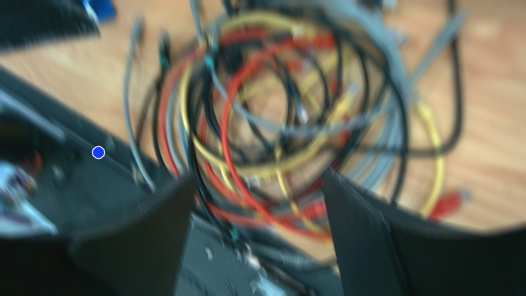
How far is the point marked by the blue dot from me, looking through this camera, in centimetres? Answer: 40 centimetres
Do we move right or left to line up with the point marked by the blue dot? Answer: left
